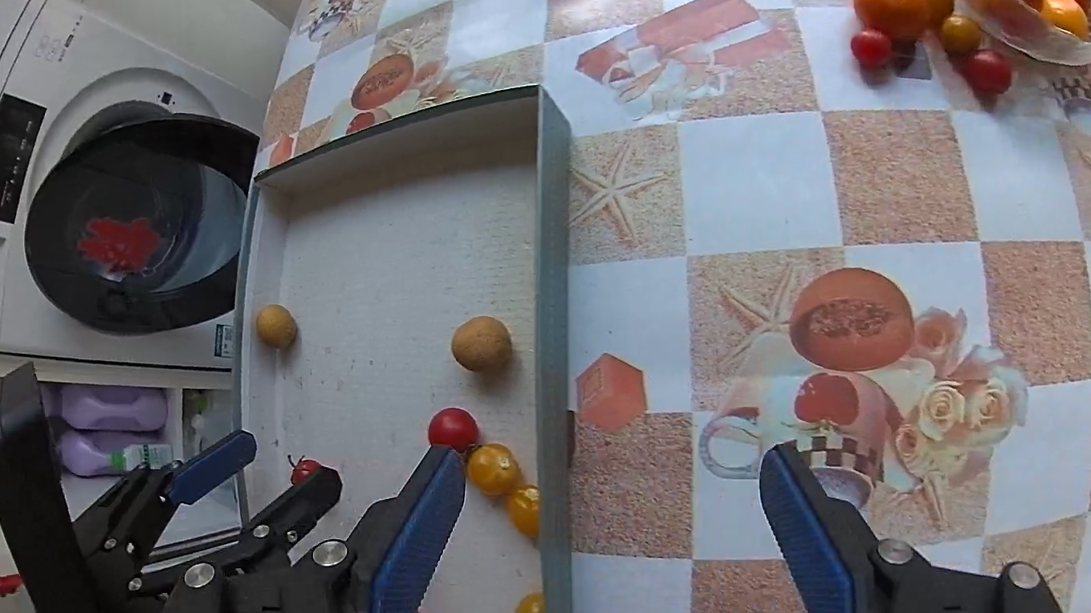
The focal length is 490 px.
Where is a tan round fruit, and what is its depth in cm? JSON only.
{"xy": [482, 340], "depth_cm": 19.7}
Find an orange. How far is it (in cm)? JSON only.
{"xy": [888, 0], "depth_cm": 15.8}
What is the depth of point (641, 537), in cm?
19.6
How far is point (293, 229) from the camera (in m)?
0.271
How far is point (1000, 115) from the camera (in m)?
0.165
